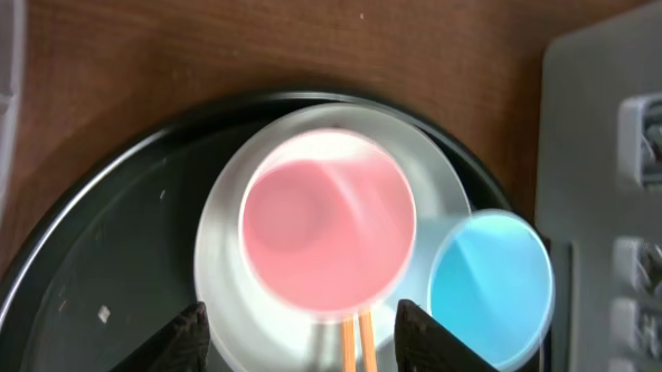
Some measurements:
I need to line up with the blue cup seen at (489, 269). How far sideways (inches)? 4.1 in right
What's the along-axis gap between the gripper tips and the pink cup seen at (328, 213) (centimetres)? around 12.8 cm
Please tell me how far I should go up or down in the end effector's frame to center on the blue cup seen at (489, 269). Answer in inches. 2.2 in down
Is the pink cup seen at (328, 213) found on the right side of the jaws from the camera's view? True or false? true
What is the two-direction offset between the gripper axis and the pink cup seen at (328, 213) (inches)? 0.6 in right; 1.6 in down
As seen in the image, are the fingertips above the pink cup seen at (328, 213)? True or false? false
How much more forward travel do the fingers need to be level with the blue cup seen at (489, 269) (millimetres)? around 93 mm
